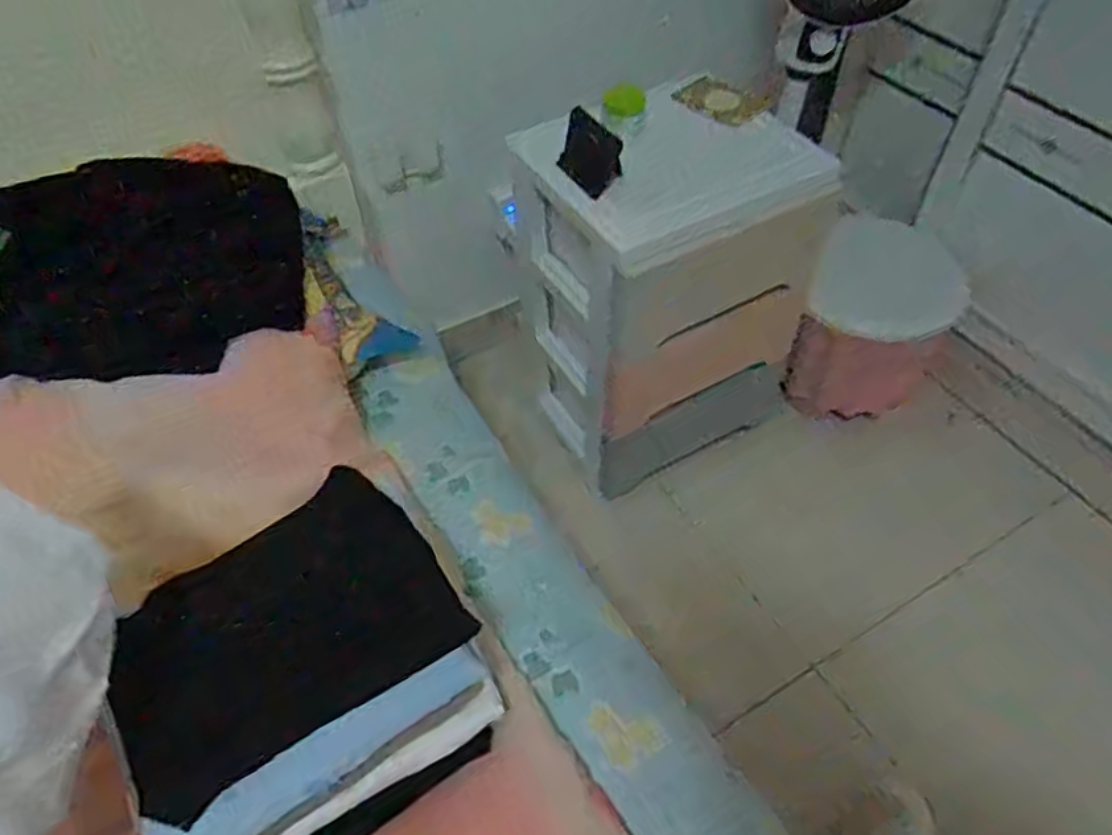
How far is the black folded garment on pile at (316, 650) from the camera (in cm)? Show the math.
Endpoints: (125, 754), (433, 548)
Physical size ≈ 26.0 cm
Size in the image = √((433 − 125)² + (754 − 548)²) = 371 px
Focal length ≈ 780 px
Depth = focal length × physical size / size in the image = 780 × 26.0 / 371 = 54.7 cm
